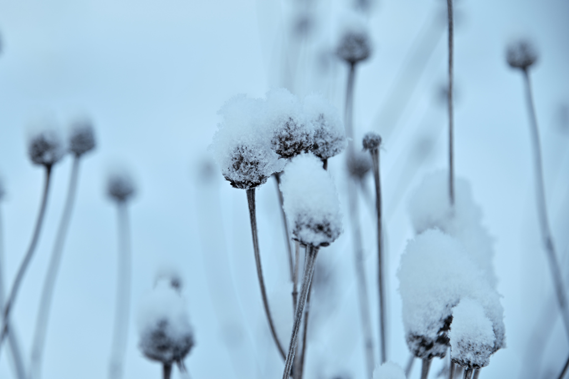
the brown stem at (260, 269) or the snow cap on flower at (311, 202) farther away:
brown stem
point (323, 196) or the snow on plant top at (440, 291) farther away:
snow on plant top at (440, 291)
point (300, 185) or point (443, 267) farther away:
point (443, 267)
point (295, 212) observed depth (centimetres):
13
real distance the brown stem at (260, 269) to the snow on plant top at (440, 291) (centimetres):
6
